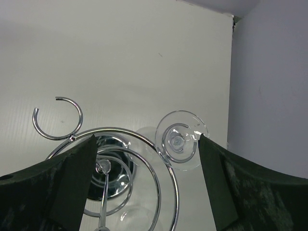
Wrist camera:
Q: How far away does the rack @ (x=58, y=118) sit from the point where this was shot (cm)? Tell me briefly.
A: Close to 40.6 centimeters.
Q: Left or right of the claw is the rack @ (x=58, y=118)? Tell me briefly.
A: Left, as far as I can tell.
